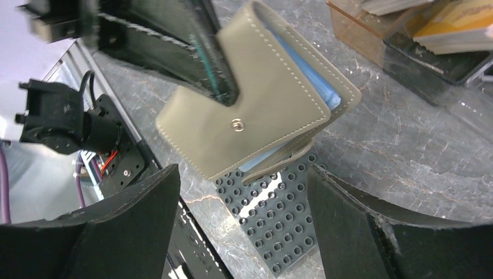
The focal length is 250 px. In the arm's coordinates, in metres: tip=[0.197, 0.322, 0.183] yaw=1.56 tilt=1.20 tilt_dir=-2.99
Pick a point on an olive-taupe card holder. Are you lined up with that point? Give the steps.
Olive-taupe card holder: pixel (220, 136)
Spot straight below the gripper: (262, 176)
Gap right in the picture ≈ -0.018 m
Gap up in the picture ≈ 0.024 m
Picture right, in the arm's axes = (cos(yaw), sin(yaw)) = (cos(1.56), sin(1.56)) = (0.011, 1.000)
Picture up, in the arm's axes = (-sin(yaw), cos(yaw)) = (-1.000, 0.011)
Move = gap right × picture right + gap up × picture up = -0.018 × (0.011, 1.000) + 0.024 × (-1.000, 0.011) = (-0.024, -0.018) m
Goal = tip + move = (0.197, 0.322) + (-0.024, -0.018) = (0.173, 0.304) m
Length of the move = √((-0.024)² + (-0.018)²) = 0.030 m
Lined up (within 0.02 m)? 0.030 ≥ 0.02, so no
